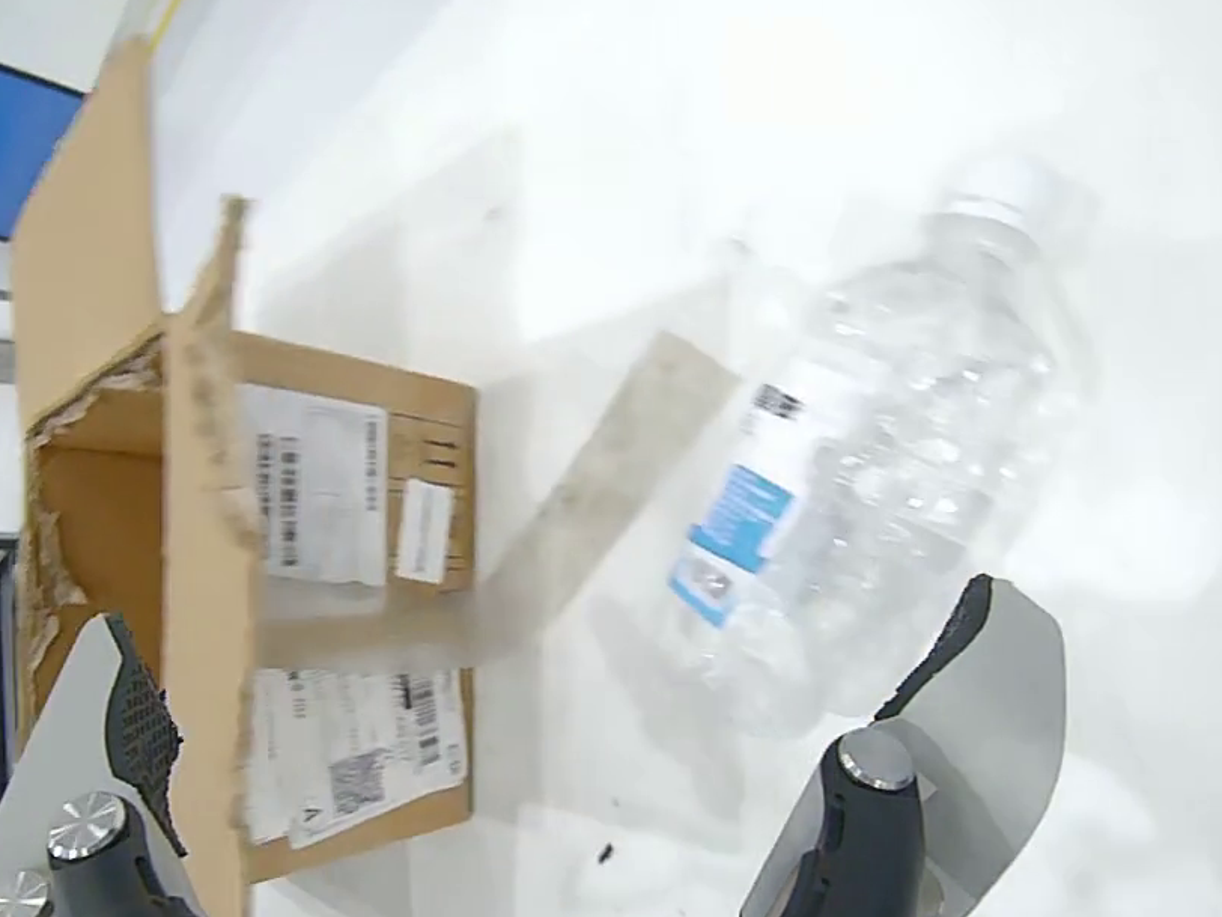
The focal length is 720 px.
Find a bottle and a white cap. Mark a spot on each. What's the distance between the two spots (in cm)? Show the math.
Bottle: at (899, 446), depth ≈ 21.3 cm
White cap: at (998, 187), depth ≈ 19.4 cm
Gap across the image ≈ 7.4 cm
Depth gap = 21.3 - 19.4 = 1.9 cm
Distance = √(gap across the image² + depth gap²) = √(7.4² + 1.9²) = 7.6 cm
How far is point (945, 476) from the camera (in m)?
0.21
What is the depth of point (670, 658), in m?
0.31
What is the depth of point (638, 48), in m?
0.33
